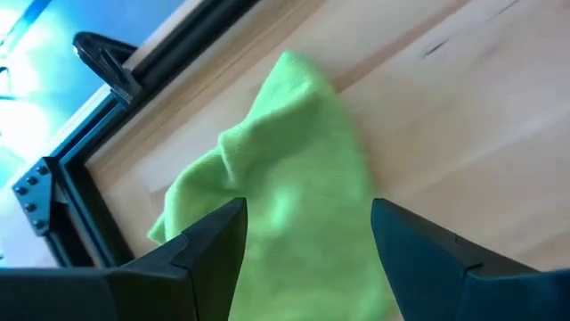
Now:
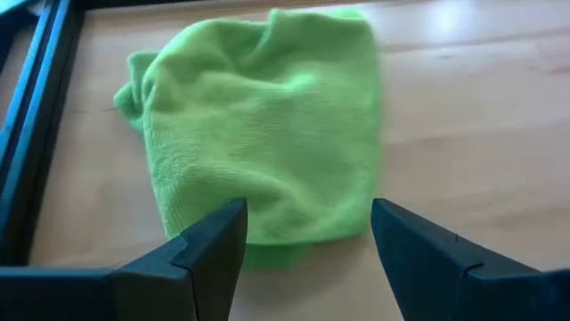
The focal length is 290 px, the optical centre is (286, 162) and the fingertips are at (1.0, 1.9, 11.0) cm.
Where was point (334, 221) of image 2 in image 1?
[363, 316]
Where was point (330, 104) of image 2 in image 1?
[319, 217]
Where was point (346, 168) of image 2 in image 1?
[359, 264]
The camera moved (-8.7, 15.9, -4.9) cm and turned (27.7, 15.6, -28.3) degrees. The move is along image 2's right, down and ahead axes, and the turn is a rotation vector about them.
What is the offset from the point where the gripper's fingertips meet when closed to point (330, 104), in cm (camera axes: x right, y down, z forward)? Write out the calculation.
In image 1: (319, 217)
Lens distortion: small
Without the rotation = (319, 217) rotated by (-27.7, -15.6, 28.3) degrees = (159, 380)
Disparity in y = 380 - 104 = 276 px
Pixels from centre = 380 - 162 = 218 px
Depth = (focal length * move down - pixels from centre * move ahead) / disparity = (290 * 15.9 - 218 * (-4.9)) / 276 = (4611 - (-1068.2)) / 276 = 5679.2 / 276 = 20.6 cm
Right of the camera = (x - centre x) * depth / focal length = (330 - 286) * 20.6 / 290 = 3.1 cm
Down from the camera = (y - centre y) * depth / focal length = (104 - 162) * 20.6 / 290 = -4.1 cm
Offset = (right, down, depth) - fingertips = (3.1, -4.1, 20.6) - (1.0, 1.9, 11.0) = (2.1, -6.0, 9.6) cm
Between the fingers? no
